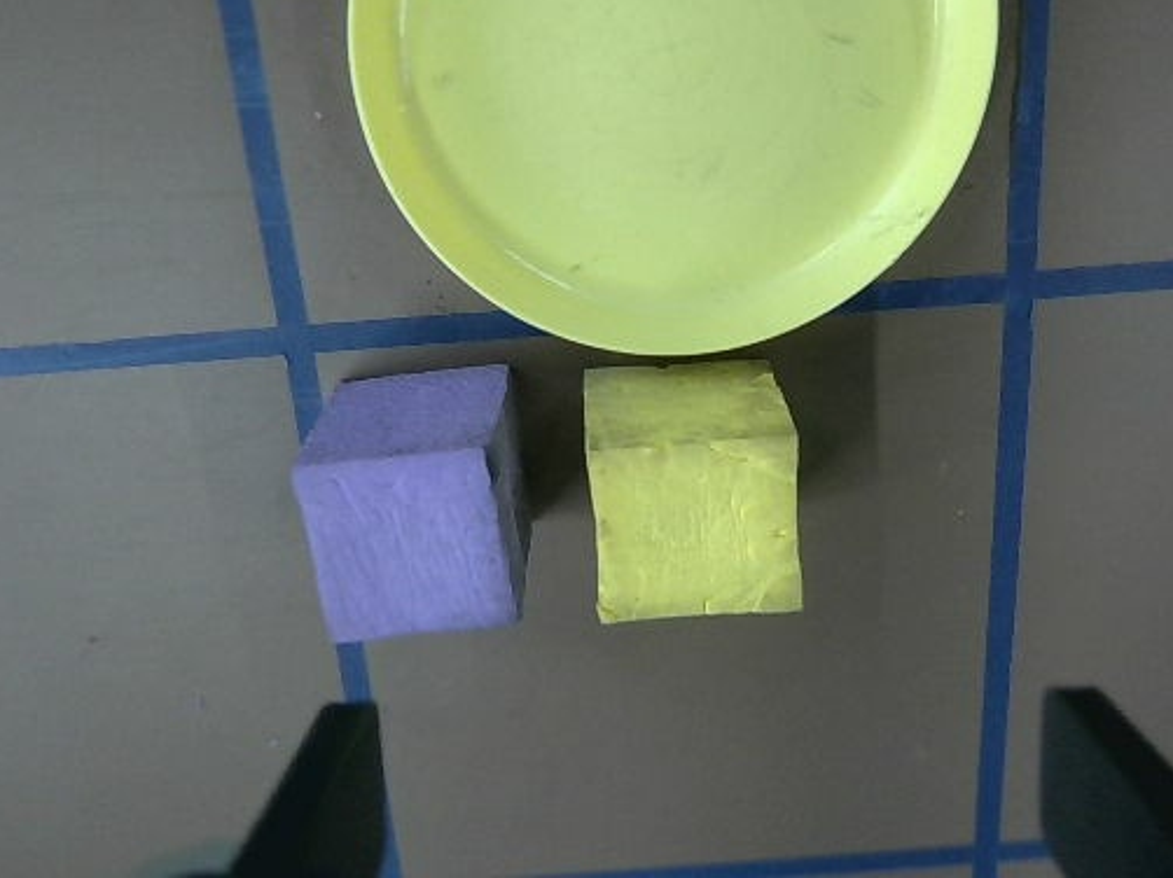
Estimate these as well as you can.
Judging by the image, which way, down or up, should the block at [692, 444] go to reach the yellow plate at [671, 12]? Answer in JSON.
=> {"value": "up"}
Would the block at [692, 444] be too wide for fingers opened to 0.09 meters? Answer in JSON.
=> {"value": false}
